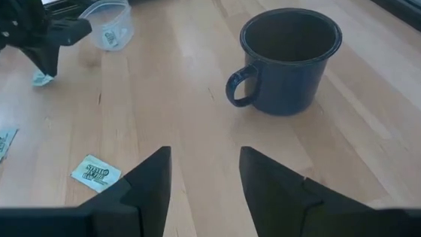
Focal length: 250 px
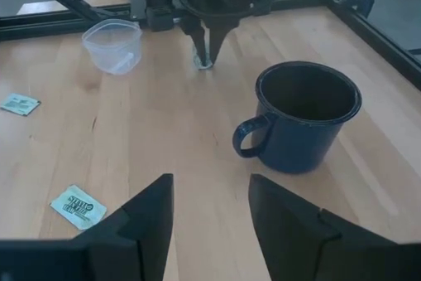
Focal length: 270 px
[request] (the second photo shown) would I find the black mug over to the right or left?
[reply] right
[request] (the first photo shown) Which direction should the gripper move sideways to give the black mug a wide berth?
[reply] left
